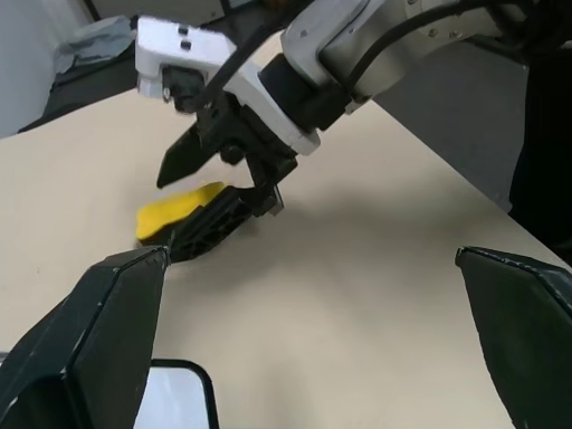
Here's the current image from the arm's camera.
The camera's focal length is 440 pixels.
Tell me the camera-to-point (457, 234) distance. around 26.2 centimeters
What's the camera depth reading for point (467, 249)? around 10.2 centimeters
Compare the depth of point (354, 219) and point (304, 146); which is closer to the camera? point (304, 146)
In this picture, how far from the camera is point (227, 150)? around 25.1 centimeters
